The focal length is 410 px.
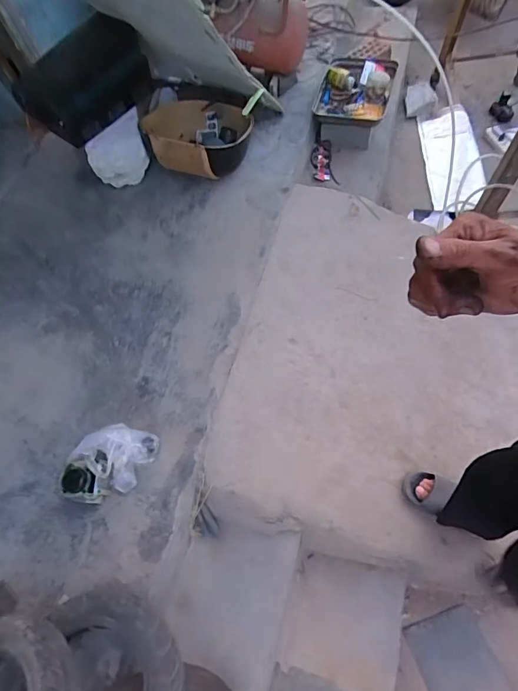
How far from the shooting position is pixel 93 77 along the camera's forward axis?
3.579 ft

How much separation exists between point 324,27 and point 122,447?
164.5cm

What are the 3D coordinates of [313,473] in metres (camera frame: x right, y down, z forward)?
(0.145, 0.341, 1.091)

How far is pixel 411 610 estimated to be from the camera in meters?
1.189

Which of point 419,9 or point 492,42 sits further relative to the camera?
point 419,9

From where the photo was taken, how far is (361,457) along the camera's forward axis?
3.705 feet

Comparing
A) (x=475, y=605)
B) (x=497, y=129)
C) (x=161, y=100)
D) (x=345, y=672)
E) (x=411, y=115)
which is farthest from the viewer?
(x=497, y=129)

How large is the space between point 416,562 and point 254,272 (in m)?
0.912

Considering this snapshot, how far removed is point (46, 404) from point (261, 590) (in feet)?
2.482

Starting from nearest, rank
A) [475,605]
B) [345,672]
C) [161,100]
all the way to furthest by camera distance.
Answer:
[345,672], [475,605], [161,100]

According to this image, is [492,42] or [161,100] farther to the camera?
[492,42]

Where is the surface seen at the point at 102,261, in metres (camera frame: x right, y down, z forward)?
(-0.488, -0.264, 1.280)

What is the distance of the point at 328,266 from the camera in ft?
4.223

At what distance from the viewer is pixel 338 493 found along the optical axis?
3.570ft

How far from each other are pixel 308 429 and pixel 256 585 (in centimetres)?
41.0

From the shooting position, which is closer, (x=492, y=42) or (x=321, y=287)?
(x=321, y=287)

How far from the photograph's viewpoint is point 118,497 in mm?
1039

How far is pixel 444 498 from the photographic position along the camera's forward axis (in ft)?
3.582

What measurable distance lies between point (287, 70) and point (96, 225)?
84.6 cm

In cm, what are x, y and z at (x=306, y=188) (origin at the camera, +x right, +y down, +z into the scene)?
(16.1, -52.7, 137.8)

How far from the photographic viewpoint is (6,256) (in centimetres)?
131.6

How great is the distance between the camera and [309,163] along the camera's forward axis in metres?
1.503

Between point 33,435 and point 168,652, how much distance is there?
2.087ft
